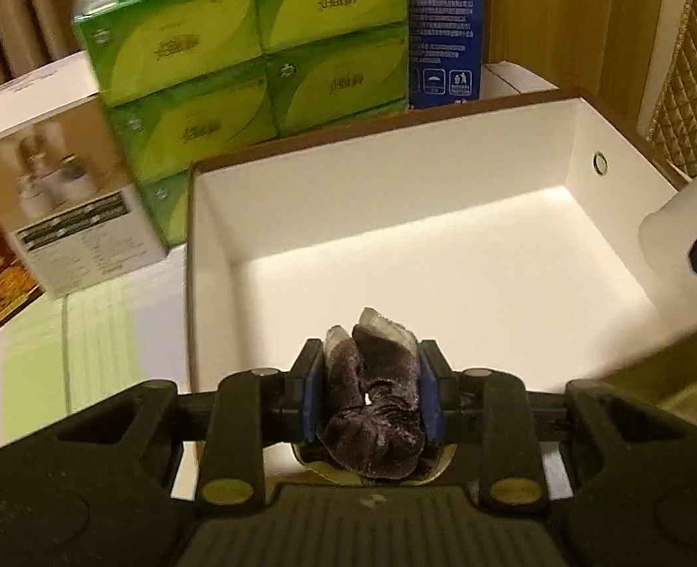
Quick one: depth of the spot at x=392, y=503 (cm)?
Looks like 6.3 cm.

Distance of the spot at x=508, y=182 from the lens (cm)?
Approximately 45.1 cm.

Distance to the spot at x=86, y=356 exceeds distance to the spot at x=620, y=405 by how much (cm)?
That's about 31.1 cm.

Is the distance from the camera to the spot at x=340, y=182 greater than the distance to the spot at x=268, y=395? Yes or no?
Yes.

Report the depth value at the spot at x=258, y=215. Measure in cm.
Estimated at 41.3 cm.

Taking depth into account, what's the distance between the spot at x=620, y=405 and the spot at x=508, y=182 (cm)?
Roughly 40.3 cm.

